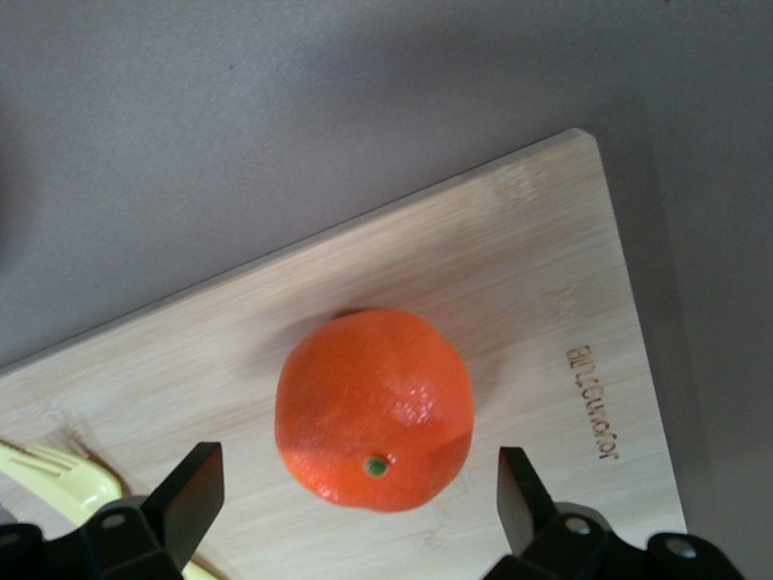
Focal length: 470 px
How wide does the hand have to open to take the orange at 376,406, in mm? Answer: Approximately 69 mm.
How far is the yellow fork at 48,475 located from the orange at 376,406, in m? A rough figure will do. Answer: Just about 0.19 m.
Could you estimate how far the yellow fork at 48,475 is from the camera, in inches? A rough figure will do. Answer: Roughly 9 in from the viewpoint.
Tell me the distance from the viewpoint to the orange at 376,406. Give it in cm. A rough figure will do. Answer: Roughly 15 cm.
